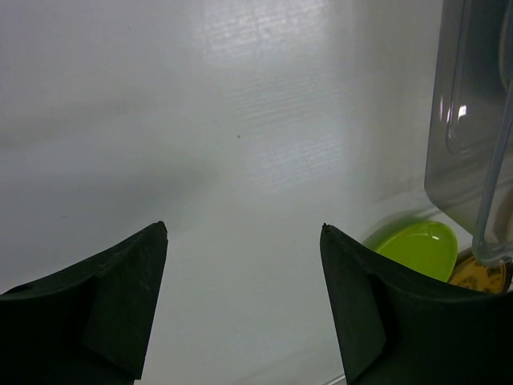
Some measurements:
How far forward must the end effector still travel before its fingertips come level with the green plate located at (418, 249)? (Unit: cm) Approx. 9.6 centimeters.
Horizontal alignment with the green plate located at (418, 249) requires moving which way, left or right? Right.
